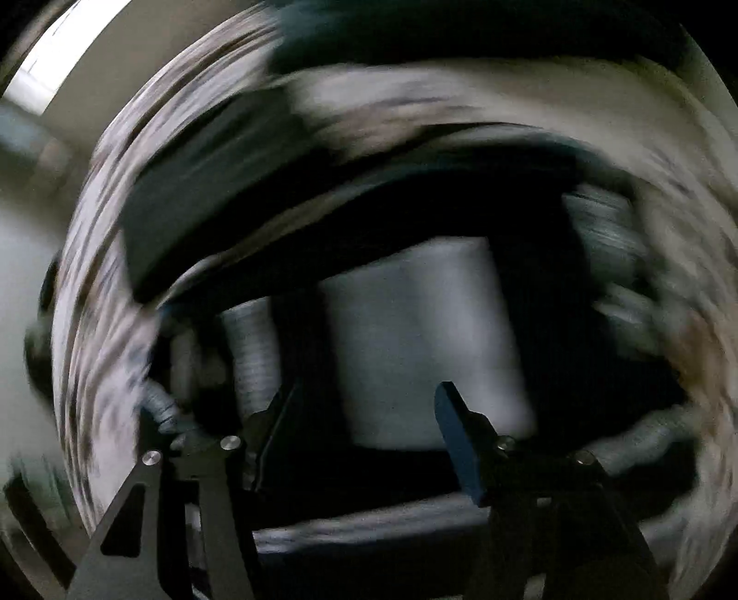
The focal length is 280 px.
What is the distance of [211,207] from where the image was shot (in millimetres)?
232

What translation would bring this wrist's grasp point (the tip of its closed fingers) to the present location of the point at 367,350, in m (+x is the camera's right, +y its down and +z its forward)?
(-0.004, -0.009, 0.067)

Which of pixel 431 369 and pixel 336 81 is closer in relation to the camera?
pixel 431 369

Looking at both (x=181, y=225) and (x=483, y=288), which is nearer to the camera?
(x=483, y=288)

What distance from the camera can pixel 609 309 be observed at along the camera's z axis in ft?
0.50

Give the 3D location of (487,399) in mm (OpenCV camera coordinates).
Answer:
(77, 58, 170)

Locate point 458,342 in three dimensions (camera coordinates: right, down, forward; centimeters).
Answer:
(5.8, 2.0, 18.3)

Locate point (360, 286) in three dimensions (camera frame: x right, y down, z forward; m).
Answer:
(-0.009, -0.018, 0.207)

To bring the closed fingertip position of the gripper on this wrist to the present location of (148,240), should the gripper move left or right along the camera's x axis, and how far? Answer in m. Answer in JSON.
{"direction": "left", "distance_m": 0.260}

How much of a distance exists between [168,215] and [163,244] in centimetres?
3.5

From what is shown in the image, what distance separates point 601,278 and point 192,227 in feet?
1.19

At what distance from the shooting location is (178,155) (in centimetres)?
26.7

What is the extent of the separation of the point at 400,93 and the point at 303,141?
12.7 centimetres

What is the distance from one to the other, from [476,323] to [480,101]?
0.808ft

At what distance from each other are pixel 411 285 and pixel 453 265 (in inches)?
1.31

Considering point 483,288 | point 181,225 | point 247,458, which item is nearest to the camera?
point 247,458

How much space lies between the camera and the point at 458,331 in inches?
7.24

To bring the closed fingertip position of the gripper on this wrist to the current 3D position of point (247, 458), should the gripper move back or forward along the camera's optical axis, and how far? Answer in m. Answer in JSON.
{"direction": "back", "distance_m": 0.055}

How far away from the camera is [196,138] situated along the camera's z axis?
26.6 centimetres

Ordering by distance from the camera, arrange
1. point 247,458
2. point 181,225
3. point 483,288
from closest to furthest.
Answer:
point 247,458 < point 483,288 < point 181,225

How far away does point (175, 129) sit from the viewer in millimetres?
338

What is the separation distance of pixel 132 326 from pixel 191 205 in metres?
0.18

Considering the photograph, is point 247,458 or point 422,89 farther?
point 422,89

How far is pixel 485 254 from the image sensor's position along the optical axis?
187 mm

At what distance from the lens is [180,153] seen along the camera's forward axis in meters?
0.27

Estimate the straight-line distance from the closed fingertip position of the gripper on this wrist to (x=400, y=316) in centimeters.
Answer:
7.7

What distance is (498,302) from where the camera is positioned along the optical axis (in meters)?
0.18
